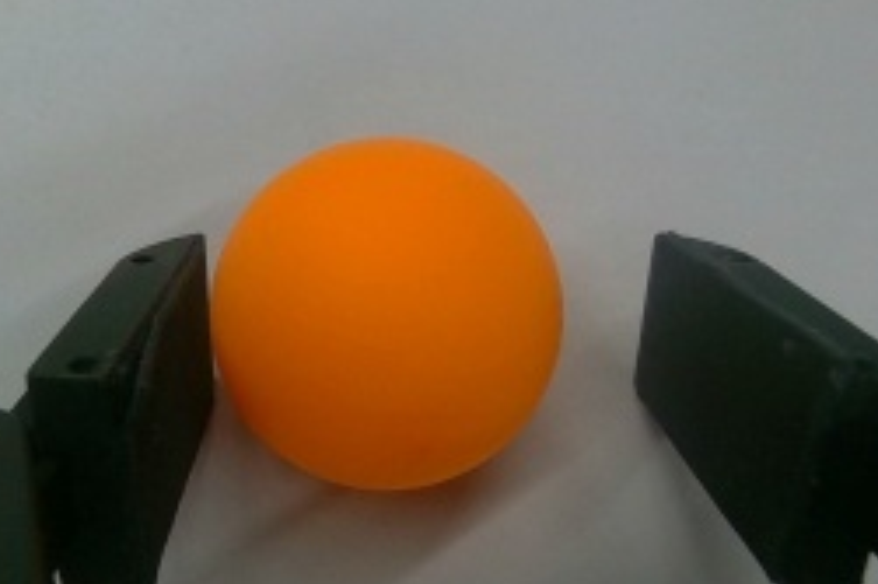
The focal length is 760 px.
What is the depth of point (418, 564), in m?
0.10
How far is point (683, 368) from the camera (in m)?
0.08
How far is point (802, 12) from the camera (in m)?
0.14
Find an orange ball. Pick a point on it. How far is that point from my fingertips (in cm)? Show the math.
Where the fingertips would meet: at (417, 297), depth ≈ 11.2 cm
Orange ball: at (390, 281), depth ≈ 7.6 cm
Forward = object depth - fingertip depth = 7.6 - 11.2 = -3.6 cm
Right of the fingertips ≈ -0.6 cm
Down from the fingertips ≈ -0.2 cm
Total distance = √(forward² + right² + down²) = √((-3.6)² + (-0.6)² + (-0.2)²) = 3.7 cm
